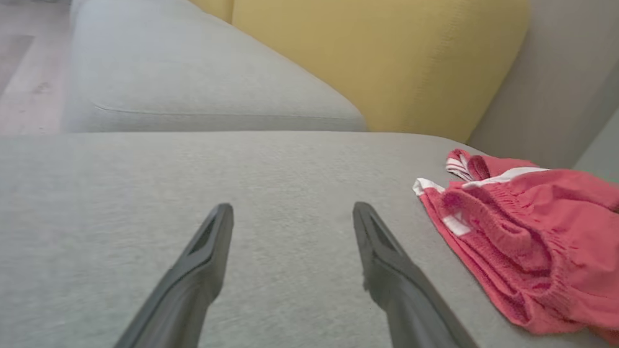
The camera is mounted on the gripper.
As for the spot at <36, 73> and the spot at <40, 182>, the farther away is the spot at <36, 73>.
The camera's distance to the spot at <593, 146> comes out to 0.715 m.
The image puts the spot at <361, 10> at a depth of 0.754 m.
